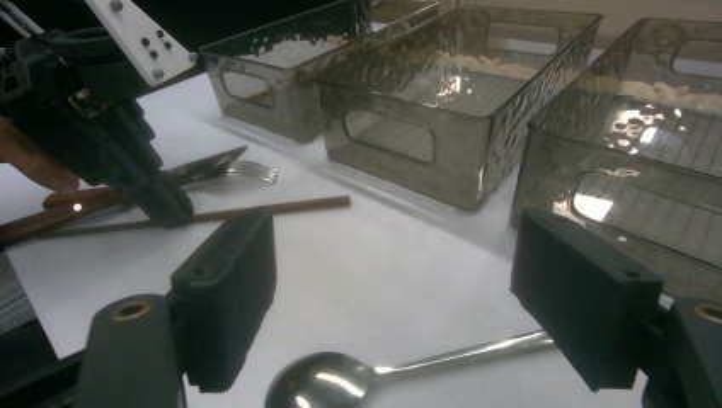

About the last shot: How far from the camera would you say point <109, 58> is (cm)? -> 20.4
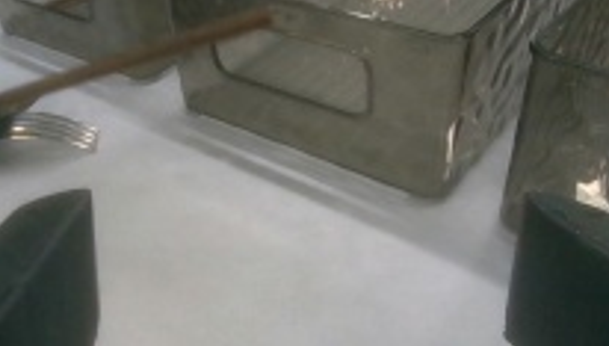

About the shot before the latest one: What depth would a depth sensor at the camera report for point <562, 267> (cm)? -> 8.2
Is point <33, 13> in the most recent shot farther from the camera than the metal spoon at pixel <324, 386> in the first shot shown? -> yes
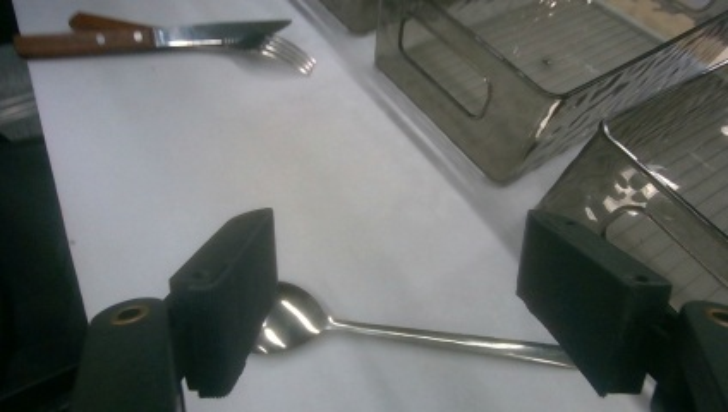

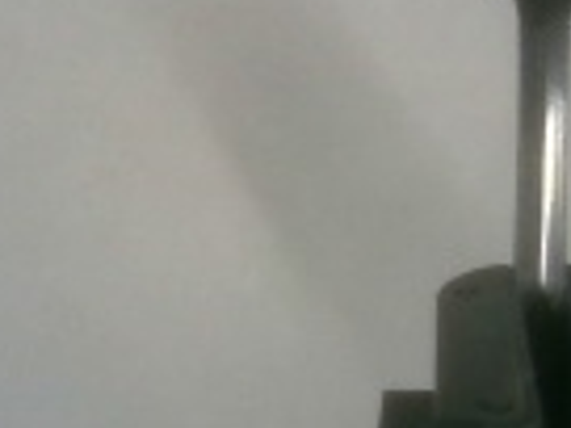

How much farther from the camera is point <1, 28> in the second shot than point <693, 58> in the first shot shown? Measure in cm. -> 9.8
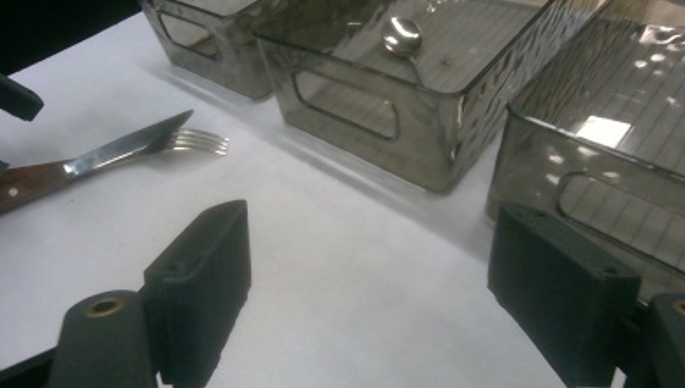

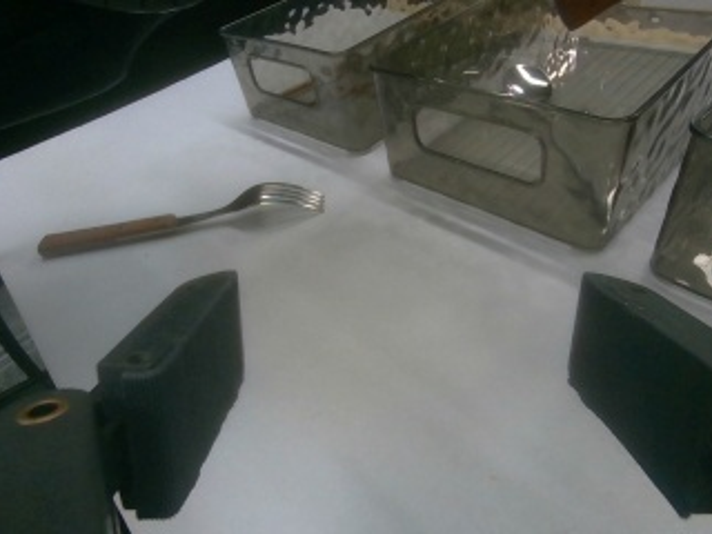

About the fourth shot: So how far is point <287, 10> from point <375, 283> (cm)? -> 6.7
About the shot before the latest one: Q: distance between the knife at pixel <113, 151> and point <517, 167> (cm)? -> 28.9
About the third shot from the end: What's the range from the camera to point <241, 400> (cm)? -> 18.6
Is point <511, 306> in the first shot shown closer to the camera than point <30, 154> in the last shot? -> yes
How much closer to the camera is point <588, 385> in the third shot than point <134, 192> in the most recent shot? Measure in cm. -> 20.4
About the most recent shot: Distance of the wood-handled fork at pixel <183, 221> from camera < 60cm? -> yes
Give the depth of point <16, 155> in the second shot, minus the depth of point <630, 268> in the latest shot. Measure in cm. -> 7.6
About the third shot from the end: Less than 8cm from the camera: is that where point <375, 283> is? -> no
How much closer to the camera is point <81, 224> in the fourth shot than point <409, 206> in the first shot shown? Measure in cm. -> 7.9
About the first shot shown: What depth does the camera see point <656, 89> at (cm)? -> 36.4
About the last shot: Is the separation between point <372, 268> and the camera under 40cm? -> yes
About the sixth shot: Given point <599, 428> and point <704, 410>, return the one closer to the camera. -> point <704, 410>
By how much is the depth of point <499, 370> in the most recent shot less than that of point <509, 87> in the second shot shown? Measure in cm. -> 8.1
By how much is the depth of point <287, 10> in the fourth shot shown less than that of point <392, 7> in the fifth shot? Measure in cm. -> 16.0
